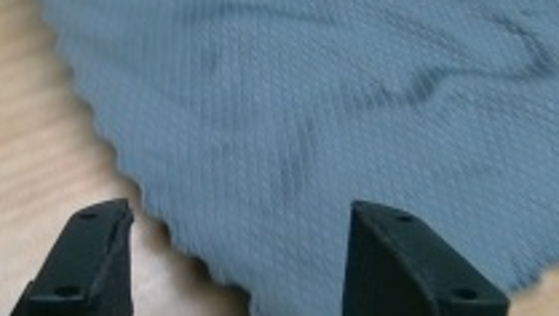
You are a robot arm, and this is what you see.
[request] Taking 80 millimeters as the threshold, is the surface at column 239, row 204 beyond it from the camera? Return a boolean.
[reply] true
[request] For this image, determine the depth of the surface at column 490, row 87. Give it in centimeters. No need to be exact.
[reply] 20 centimeters
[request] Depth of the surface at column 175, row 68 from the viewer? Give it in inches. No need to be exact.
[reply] 7 inches
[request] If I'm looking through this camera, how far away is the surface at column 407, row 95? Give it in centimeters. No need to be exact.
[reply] 19 centimeters
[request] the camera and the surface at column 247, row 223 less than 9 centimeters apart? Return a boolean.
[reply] false
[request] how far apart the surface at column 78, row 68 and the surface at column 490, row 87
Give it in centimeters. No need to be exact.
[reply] 13 centimeters
